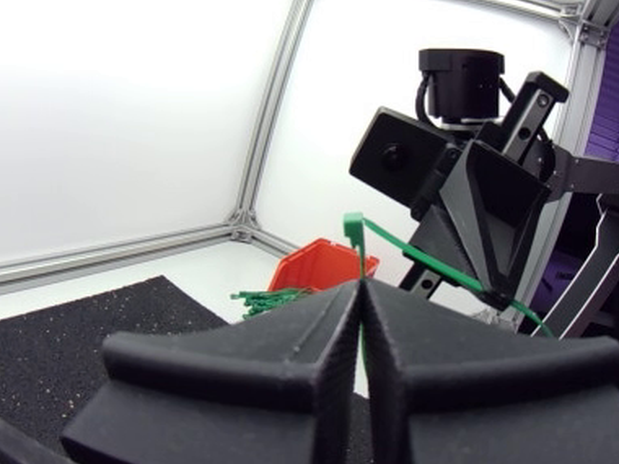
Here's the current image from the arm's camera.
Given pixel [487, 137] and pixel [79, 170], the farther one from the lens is pixel [79, 170].
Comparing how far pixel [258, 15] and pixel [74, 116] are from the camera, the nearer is pixel [74, 116].
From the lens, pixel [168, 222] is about 83.0 centimeters away.
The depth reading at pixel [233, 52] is 78.0 centimeters.
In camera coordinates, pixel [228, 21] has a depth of 72.1 centimeters.
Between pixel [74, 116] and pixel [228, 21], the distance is 40.7 centimeters.
